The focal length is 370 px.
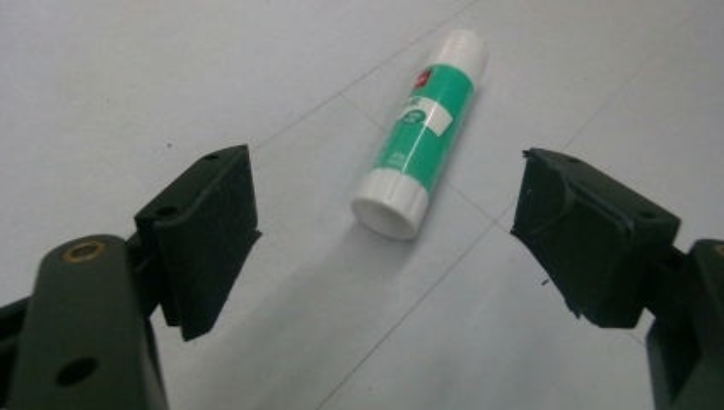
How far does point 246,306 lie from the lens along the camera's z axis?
4.98 inches

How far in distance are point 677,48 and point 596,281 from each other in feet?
0.655

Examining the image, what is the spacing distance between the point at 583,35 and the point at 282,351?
0.718ft

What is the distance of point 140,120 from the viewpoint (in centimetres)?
16.3

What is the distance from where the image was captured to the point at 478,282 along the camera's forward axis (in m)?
0.134

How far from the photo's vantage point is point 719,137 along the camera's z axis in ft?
0.564

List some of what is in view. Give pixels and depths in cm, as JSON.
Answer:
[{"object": "glue stick", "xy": [422, 128], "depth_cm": 13.5}]

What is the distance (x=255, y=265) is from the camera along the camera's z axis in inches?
5.26

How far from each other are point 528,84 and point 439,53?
5.6cm

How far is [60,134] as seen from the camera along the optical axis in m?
0.158

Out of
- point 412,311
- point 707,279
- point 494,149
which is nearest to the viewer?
point 707,279

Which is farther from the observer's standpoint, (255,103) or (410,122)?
(255,103)

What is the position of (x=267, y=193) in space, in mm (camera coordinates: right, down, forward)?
(-37, -4, 148)

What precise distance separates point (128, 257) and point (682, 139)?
0.222m

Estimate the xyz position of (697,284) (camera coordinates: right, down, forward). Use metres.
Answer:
(0.057, 0.013, 0.062)

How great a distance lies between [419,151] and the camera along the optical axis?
131mm

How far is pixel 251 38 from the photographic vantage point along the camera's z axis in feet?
0.632

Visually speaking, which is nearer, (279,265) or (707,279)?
(707,279)
